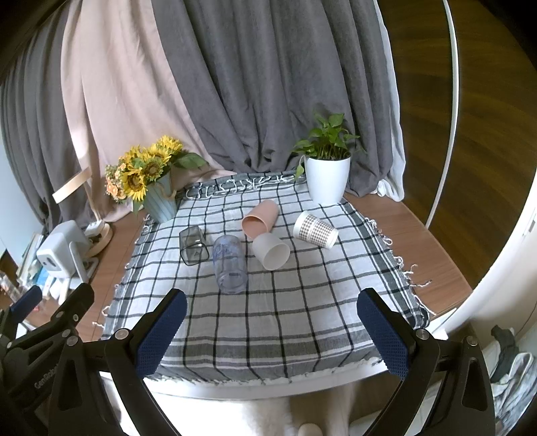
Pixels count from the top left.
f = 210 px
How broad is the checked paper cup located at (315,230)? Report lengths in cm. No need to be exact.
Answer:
It's about 6 centimeters across.
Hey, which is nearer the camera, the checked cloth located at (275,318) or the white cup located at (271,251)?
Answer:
Should be the checked cloth.
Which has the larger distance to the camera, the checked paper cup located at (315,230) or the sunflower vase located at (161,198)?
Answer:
The sunflower vase.
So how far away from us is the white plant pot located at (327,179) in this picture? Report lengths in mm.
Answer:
I'd estimate 558 millimeters.
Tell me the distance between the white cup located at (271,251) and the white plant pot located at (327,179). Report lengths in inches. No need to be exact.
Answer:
Approximately 11 inches.
